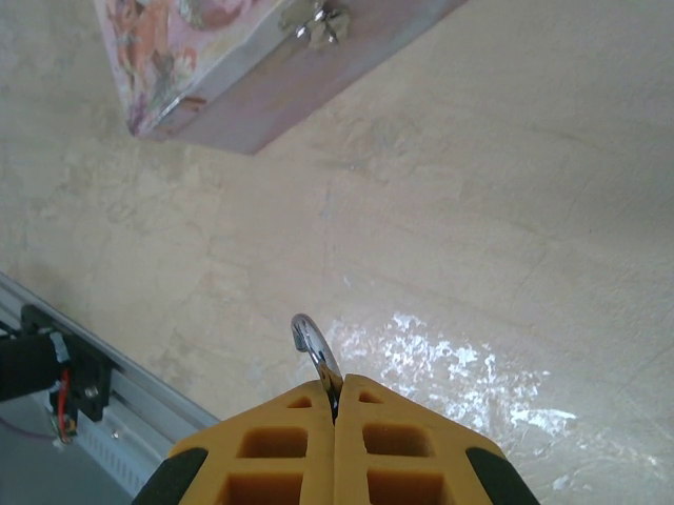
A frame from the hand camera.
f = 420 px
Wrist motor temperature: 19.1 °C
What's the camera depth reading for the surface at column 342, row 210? ~25.5 centimeters.
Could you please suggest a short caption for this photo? Shiny metal hook and decorated box
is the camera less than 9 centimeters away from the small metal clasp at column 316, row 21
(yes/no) No.
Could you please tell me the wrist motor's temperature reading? The wrist motor temperature reads 19.1 °C.
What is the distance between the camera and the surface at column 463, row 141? ~21.2 centimeters.
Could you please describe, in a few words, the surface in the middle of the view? A worn, beige, slightly shiny surface
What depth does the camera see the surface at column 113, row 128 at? ~39.7 centimeters.
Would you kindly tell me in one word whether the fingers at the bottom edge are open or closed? Closed
